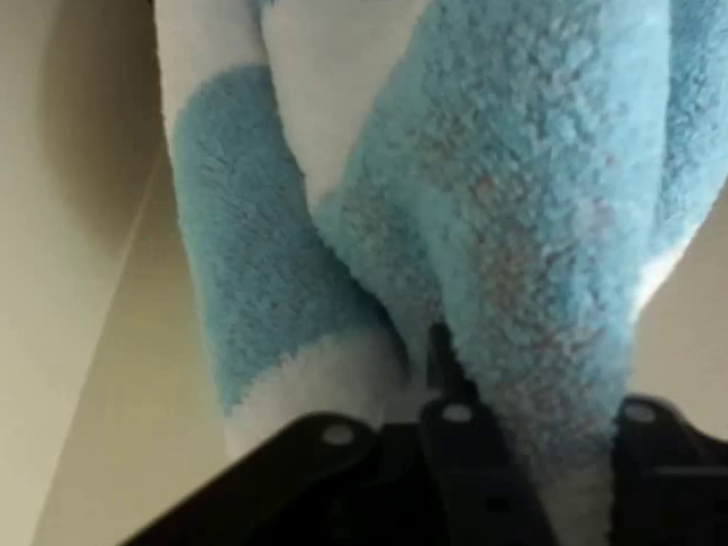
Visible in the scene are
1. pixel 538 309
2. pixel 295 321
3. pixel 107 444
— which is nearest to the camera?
pixel 538 309

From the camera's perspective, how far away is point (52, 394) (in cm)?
100.7

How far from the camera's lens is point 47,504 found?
0.96 meters

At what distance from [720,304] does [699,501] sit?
0.77 meters

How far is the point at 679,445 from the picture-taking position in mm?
119

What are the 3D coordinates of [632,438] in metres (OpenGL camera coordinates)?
(0.040, -0.025, -0.122)

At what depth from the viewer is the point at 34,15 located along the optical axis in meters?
1.11

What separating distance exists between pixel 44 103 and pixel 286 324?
104.9 centimetres

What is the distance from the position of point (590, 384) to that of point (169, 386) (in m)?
0.93

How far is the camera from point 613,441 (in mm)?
125

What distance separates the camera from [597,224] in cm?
12.4

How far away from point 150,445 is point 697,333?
1.985 feet

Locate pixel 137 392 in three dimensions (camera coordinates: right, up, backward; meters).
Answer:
(-0.279, -0.147, -1.019)

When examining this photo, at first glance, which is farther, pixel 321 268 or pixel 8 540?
pixel 8 540

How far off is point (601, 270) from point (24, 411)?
3.107 ft

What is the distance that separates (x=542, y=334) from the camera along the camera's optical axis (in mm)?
126

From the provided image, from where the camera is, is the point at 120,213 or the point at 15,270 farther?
the point at 120,213

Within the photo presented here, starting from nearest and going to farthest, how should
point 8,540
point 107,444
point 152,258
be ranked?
point 8,540 < point 107,444 < point 152,258

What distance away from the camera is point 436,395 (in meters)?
0.14

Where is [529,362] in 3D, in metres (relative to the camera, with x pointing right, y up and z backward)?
(0.025, -0.014, -0.127)

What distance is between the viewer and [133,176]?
1287 mm

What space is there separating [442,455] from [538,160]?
4.6 cm

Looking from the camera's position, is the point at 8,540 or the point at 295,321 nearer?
the point at 295,321
